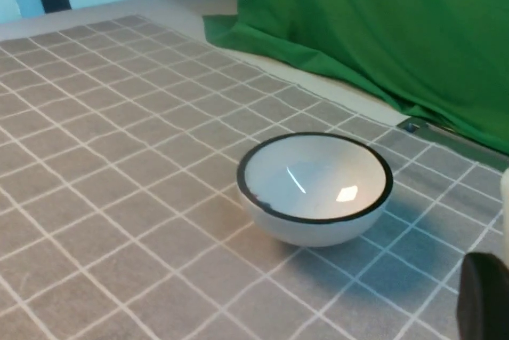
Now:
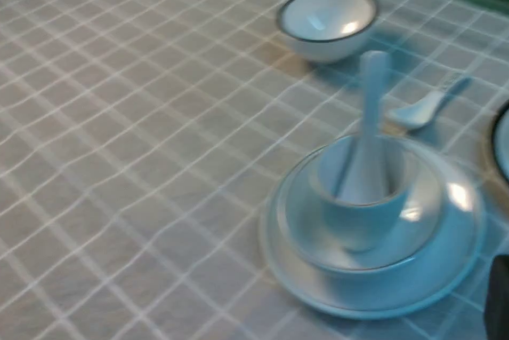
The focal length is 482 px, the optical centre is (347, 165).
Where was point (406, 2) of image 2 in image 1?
[417, 158]
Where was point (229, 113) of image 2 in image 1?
[136, 332]
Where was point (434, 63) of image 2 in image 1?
hidden
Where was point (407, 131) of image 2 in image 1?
out of view
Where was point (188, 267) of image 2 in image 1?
out of view
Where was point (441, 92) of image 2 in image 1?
hidden
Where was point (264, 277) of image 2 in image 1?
out of view
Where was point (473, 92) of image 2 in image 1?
out of view
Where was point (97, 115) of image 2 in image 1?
out of view
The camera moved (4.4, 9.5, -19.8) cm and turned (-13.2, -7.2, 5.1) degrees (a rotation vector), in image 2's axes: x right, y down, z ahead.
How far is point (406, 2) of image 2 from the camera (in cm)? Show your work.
In image 1: (417, 158)
Lens distortion: small
Without the rotation = (417, 158) rotated by (13.2, 7.2, -5.1) degrees = (478, 33)
Disparity in x = 478 - 406 = 72 px
Pixels from centre = 478 - 347 = 131 px
Depth = (focal length * move right - pixels from centre * move ahead) / disparity = (482 * 4.4 - 131 * (-19.8)) / 72 = (2120.8 - (-2593.8)) / 72 = 4714.6 / 72 = 65.5 cm
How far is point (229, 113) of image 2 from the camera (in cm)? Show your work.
In image 1: (136, 332)
Lens distortion: small
Without the rotation = (136, 332) rotated by (13.2, 7.2, -5.1) degrees = (223, 224)
Disparity in y = 224 - 113 = 111 px
Pixels from centre = 224 - 165 = 59 px
Depth = (focal length * move down - pixels from centre * move ahead) / disparity = (482 * 9.5 - 59 * (-19.8)) / 111 = (4579 - (-1168.2)) / 111 = 5747.2 / 111 = 51.8 cm
